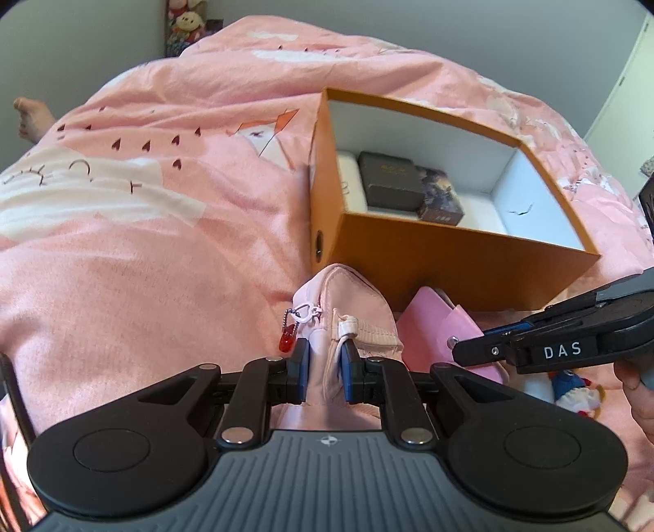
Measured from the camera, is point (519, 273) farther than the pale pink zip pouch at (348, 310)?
Yes
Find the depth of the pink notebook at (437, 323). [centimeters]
Close to 20.7 cm.
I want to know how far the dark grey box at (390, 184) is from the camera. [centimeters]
Estimated at 31.3 cm.
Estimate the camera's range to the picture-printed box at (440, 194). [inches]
Its depth is about 13.2 in.
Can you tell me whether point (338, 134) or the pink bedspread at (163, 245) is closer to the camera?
It's the pink bedspread at (163, 245).
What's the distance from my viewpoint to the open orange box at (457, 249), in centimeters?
Looks like 19.1 cm.
